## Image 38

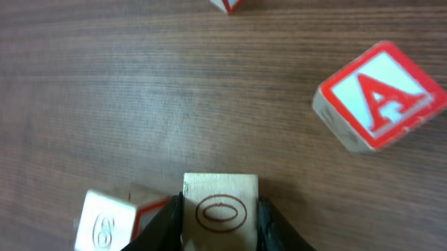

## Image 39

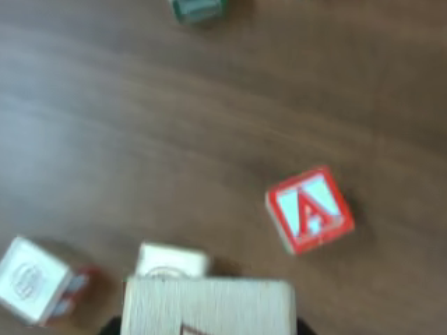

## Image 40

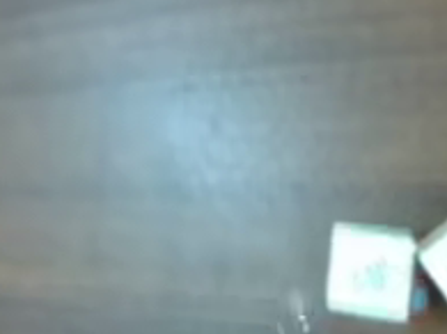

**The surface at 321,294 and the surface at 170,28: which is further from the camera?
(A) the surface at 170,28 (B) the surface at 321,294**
(A)

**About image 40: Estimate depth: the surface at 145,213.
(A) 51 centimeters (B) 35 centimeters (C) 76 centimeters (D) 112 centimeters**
(B)

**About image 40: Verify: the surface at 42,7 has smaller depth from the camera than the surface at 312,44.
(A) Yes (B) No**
(B)

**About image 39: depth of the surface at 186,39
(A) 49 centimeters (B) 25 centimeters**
(B)

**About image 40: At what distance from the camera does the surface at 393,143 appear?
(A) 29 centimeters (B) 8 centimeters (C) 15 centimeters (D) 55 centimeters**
(A)

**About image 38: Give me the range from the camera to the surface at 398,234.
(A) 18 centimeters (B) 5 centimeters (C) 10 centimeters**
(C)

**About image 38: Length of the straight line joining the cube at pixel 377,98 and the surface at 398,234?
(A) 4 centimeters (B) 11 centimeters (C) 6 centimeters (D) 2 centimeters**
(C)

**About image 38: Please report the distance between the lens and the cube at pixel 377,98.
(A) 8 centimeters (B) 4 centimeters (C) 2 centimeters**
(A)

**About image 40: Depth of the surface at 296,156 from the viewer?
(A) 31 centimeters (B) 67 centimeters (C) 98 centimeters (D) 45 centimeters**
(A)

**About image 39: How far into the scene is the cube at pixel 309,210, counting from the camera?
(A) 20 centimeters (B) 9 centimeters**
(A)

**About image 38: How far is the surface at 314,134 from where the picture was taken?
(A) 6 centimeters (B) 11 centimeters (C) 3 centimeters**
(B)

